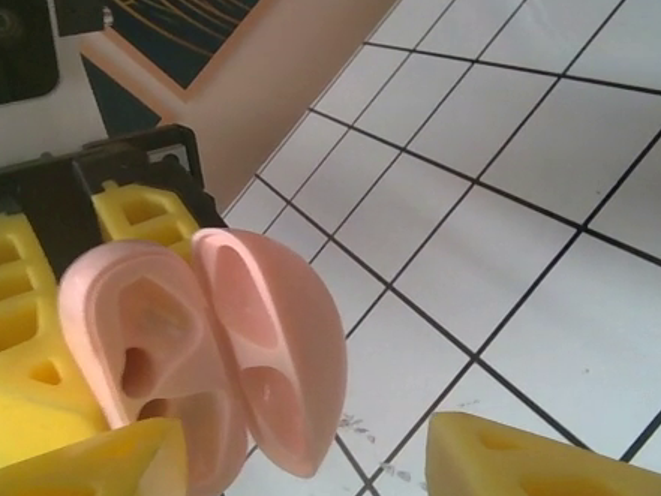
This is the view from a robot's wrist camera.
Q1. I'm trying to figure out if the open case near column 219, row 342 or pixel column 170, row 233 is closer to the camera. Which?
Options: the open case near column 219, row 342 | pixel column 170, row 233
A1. the open case near column 219, row 342

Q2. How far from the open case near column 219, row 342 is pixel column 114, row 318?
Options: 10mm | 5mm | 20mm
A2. 20mm

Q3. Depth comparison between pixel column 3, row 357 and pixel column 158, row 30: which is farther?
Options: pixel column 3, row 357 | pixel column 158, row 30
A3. pixel column 158, row 30

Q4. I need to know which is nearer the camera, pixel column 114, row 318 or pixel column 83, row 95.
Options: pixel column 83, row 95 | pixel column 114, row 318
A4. pixel column 114, row 318

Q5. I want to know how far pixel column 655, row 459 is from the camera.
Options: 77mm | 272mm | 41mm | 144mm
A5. 272mm

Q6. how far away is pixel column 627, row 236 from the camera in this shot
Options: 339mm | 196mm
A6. 339mm

